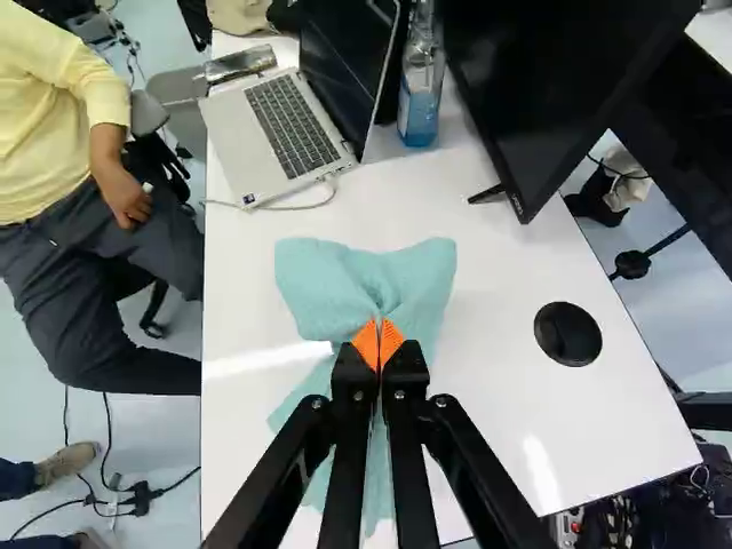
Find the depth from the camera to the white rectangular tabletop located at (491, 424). 33.6 centimeters
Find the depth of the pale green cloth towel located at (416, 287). 20.3 centimeters
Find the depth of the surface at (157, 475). 100.0 centimeters
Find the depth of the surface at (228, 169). 49.4 centimeters
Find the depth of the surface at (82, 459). 98.3 centimeters
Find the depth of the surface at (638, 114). 41.9 centimeters
